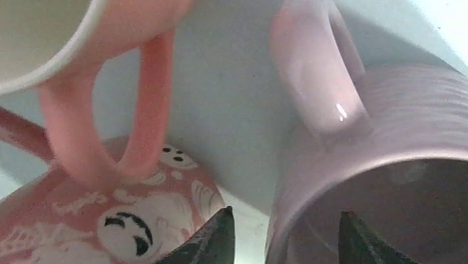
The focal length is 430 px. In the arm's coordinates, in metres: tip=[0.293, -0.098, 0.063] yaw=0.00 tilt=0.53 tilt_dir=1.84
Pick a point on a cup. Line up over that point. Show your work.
Cup: pixel (3, 13)
Where the gripper would land: (286, 220)
Offset right in the image ≈ -0.071 m
Offset up in the image ≈ 0.068 m
Image right, in the arm's axes = (cos(yaw), sin(yaw)) = (cos(0.00), sin(0.00)) = (1.000, 0.000)
Image up, in the arm's axes = (-sin(yaw), cos(yaw)) = (0.000, 1.000)
Move = offset right × image right + offset up × image up = -0.071 × (1.000, 0.000) + 0.068 × (0.000, 1.000) = (-0.071, 0.068) m
Target = tip + move = (0.293, -0.098) + (-0.071, 0.068) = (0.222, -0.030) m
Distance to move = √((-0.071)² + 0.068²) = 0.098 m
Lined up to begin with (within 0.02 m)? 0.098 ≥ 0.02, so no
